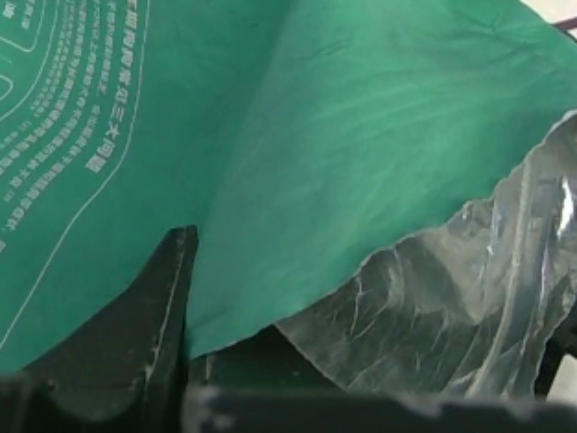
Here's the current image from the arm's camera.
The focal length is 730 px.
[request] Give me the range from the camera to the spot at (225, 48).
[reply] ~13.1 centimeters
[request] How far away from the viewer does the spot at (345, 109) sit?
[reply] ~11.1 centimeters
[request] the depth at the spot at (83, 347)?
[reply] ~8.5 centimeters
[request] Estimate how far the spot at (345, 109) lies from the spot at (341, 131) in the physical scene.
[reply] ~0.4 centimeters
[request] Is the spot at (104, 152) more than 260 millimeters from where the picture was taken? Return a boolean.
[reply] false
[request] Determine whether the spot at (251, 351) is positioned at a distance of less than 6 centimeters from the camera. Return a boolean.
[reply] false
